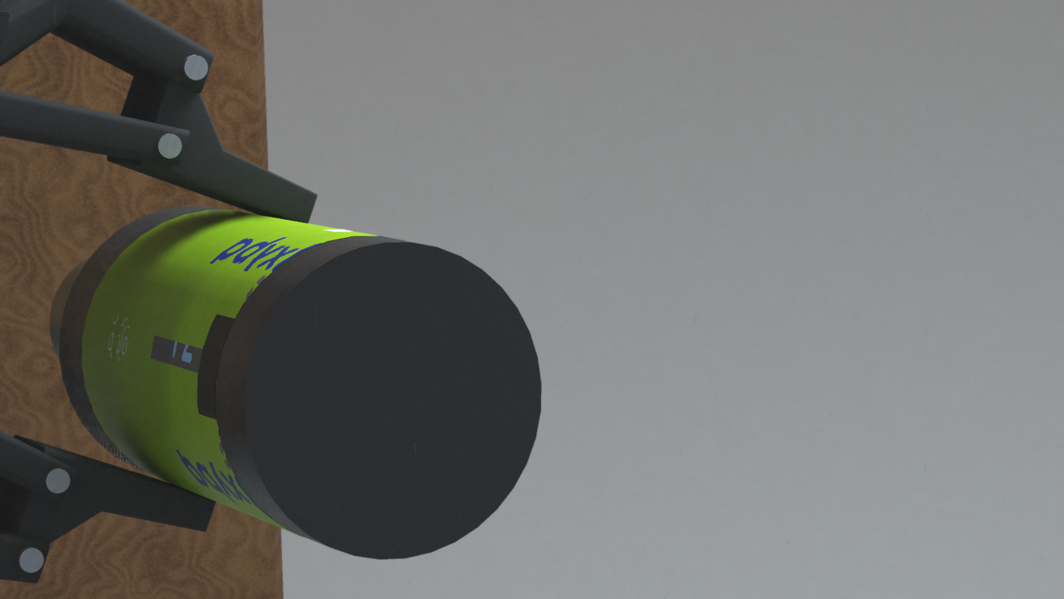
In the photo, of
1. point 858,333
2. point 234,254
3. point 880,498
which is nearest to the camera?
point 234,254

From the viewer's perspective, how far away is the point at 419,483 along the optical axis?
595 mm

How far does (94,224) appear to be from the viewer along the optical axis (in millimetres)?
1769

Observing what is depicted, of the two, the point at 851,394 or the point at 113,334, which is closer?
the point at 113,334

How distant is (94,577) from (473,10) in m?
1.04

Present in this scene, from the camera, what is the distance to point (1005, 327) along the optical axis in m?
2.45

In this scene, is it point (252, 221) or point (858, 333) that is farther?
point (858, 333)

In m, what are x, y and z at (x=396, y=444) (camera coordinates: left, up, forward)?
(0.023, -0.024, 0.592)

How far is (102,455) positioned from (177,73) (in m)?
1.22

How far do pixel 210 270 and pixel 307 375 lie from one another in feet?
0.14

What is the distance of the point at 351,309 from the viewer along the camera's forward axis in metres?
0.59

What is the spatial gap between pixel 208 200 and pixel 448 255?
117.1 cm

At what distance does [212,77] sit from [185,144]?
1083 millimetres

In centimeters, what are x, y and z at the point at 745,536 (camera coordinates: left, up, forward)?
(-13.6, -15.1, 224.4)

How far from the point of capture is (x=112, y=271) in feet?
2.18

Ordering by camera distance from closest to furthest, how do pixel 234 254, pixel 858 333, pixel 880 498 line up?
pixel 234 254 < pixel 880 498 < pixel 858 333

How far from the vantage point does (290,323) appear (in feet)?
1.91

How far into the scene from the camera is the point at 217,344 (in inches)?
23.50

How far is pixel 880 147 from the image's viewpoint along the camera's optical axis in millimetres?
2659

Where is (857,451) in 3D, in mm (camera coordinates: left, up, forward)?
(-215, -100, 2324)

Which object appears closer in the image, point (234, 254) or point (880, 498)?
point (234, 254)

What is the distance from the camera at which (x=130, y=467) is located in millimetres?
1849

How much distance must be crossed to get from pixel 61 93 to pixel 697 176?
95.7cm
